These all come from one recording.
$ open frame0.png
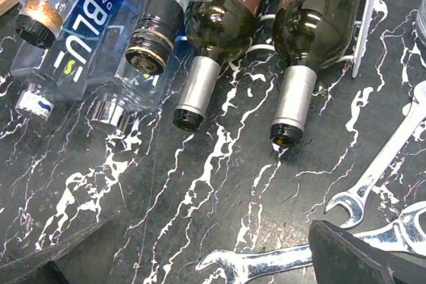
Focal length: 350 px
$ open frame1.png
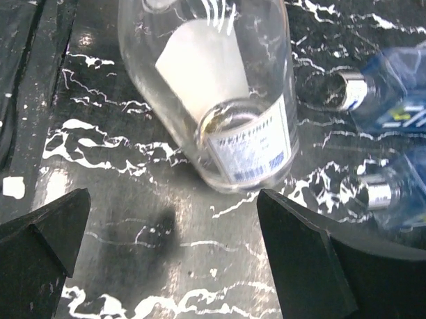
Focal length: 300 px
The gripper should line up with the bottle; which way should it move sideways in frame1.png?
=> right
